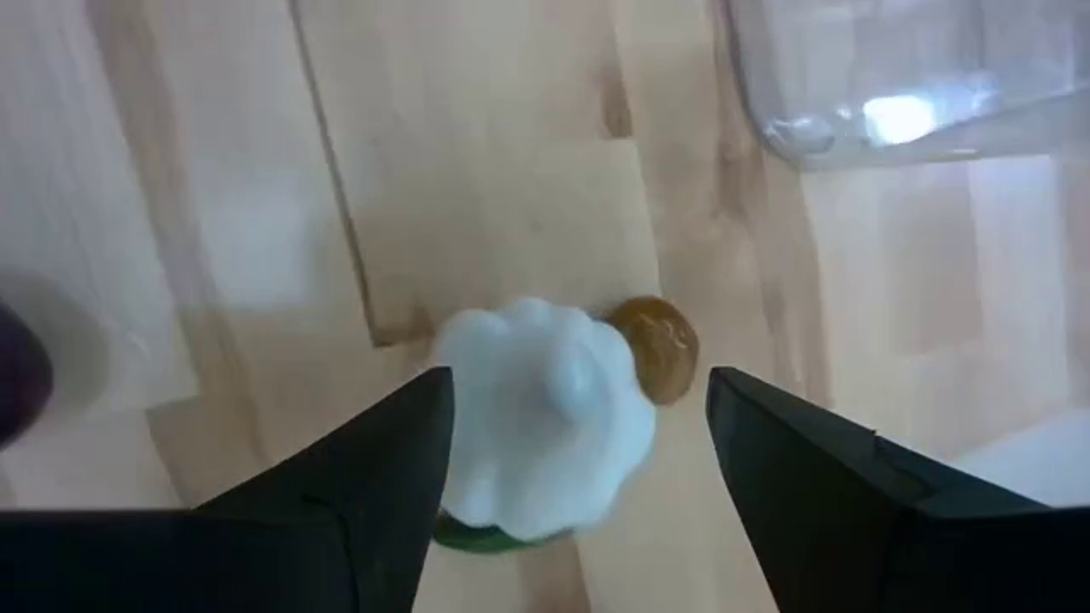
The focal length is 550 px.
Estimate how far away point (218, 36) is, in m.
0.134
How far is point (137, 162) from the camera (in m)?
0.131
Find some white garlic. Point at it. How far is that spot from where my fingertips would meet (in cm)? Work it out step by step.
Where the fingertips would meet: pixel (596, 399), depth ≈ 10.9 cm
White garlic: pixel (544, 419), depth ≈ 11.7 cm
Forward = object depth − fingertip depth = 11.7 − 10.9 = 0.8 cm
Right of the fingertips ≈ -1.0 cm
Down from the fingertips ≈ 0.6 cm
Straight-line distance = √(forward² + right² + down²) = √(0.8² + (-1.0)² + 0.6²) = 1.4 cm
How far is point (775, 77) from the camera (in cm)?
17.7
